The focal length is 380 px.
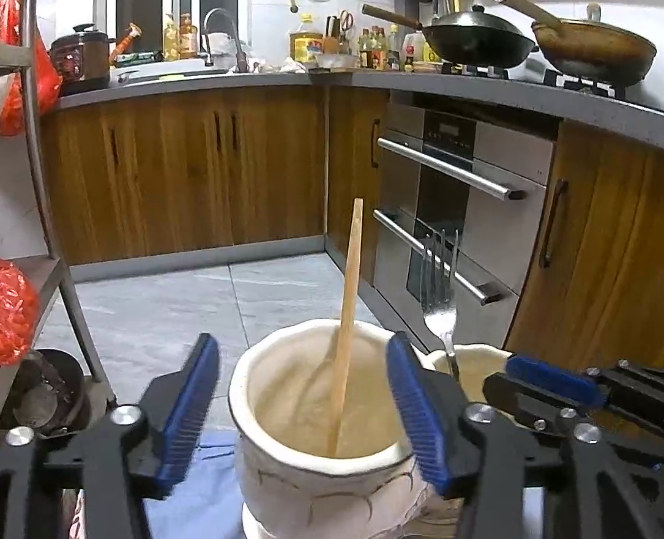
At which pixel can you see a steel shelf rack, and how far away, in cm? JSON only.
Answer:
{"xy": [51, 229], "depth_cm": 60.2}

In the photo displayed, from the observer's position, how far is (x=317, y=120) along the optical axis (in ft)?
4.629

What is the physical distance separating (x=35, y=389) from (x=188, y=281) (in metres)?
0.827

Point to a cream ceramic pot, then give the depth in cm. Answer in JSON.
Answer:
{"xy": [305, 498], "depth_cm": 12.4}

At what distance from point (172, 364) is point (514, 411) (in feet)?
3.537

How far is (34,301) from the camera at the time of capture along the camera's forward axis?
46.3cm

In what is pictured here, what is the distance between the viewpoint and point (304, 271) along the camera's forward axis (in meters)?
1.567

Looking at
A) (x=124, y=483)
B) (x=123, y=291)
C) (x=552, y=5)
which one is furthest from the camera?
(x=123, y=291)

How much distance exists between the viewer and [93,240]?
130.7cm

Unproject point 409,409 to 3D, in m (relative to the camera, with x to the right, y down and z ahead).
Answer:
(0.022, 0.038, 0.097)

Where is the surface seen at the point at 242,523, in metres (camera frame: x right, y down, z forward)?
(-0.056, 0.172, 0.206)

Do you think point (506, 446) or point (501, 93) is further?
point (501, 93)

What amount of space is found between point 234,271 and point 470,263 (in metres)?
1.043

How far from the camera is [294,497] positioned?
125mm

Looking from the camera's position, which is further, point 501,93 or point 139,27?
point 139,27

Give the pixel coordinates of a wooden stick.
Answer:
[346,314]

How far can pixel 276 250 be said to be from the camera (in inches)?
63.84

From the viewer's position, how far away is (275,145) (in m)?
1.402

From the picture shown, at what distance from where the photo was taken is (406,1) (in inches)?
56.87

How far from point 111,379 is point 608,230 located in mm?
1225

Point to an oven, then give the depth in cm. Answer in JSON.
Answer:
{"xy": [458, 216], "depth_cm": 78.5}
